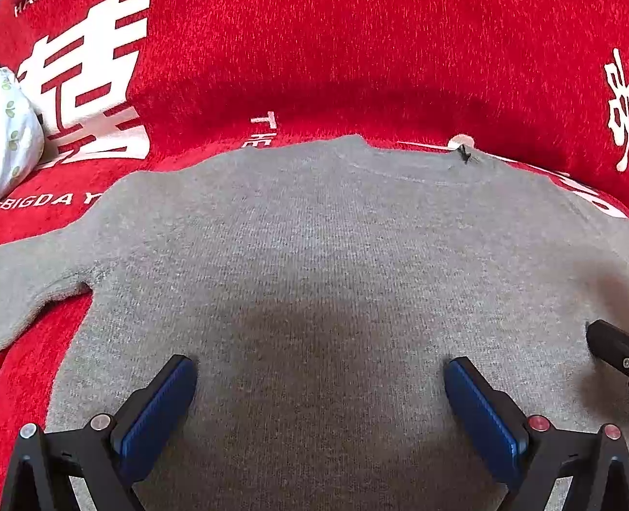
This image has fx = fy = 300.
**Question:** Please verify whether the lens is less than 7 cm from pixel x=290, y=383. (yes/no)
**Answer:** no

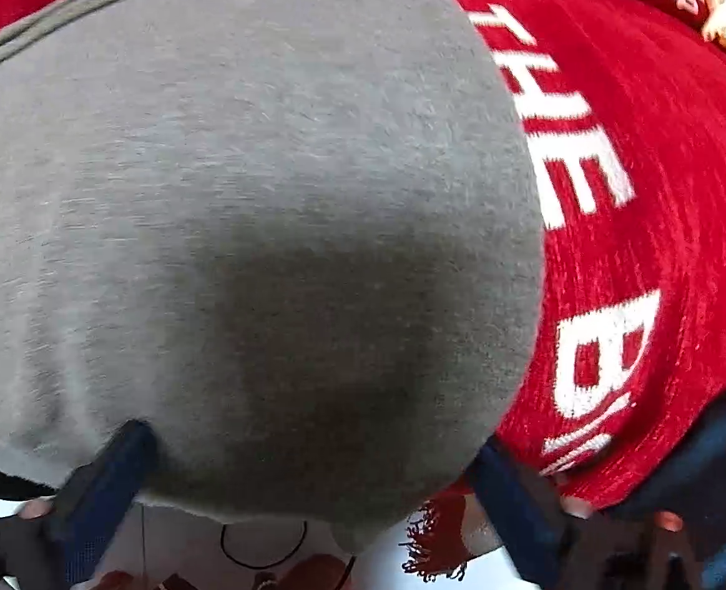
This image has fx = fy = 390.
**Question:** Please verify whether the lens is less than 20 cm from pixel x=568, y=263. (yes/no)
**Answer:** yes

